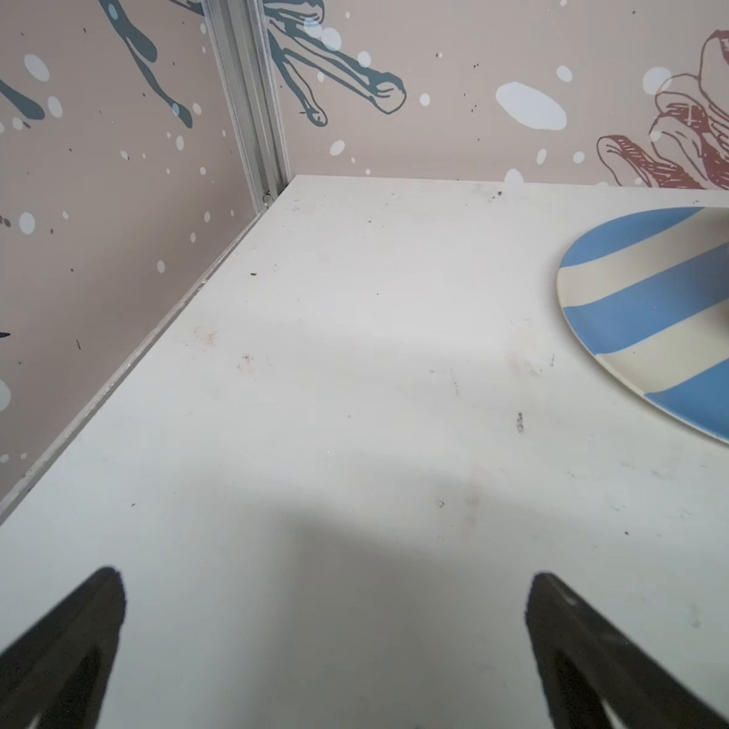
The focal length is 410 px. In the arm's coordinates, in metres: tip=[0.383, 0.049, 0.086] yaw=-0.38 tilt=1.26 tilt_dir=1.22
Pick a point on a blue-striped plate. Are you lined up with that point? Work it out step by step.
Blue-striped plate: pixel (667, 329)
Spot straight below the gripper: (353, 666)
Gap right in the image ≈ 0.182 m
Gap up in the image ≈ 0.137 m
Image right, in the arm's axes = (cos(yaw), sin(yaw)) = (cos(-0.38), sin(-0.38)) = (0.929, -0.371)
Image up, in the arm's axes = (-sin(yaw), cos(yaw)) = (0.371, 0.929)
Move = gap right × image right + gap up × image up = 0.182 × (0.929, -0.371) + 0.137 × (0.371, 0.929) = (0.220, 0.060) m
Target = tip + move = (0.383, 0.049) + (0.220, 0.060) = (0.603, 0.109) m
Length of the move = √(0.220² + 0.060²) = 0.228 m
Lined up (within 0.02 m)? 0.228 ≥ 0.02, so no
